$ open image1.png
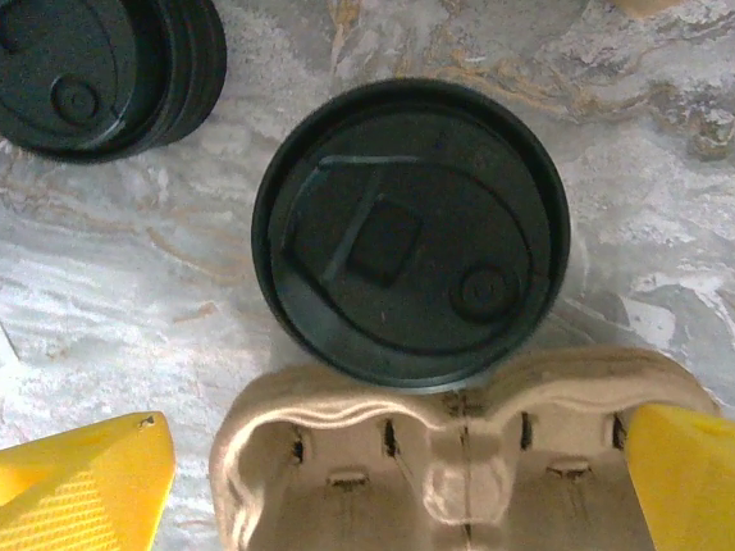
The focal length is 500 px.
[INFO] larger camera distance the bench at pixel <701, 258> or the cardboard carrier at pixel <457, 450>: The bench.
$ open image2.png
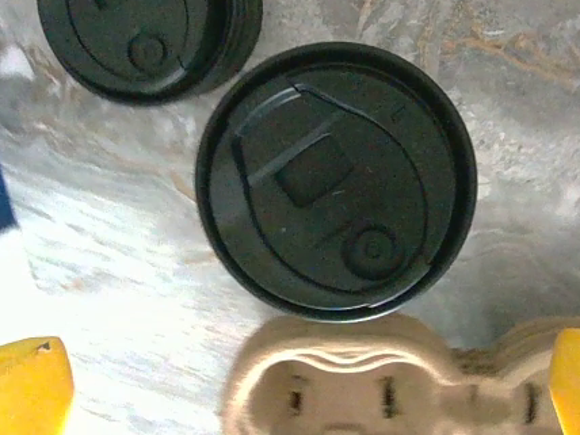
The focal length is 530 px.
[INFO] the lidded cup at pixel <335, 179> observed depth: 0.151 metres.
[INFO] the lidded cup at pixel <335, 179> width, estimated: 0.082 metres.
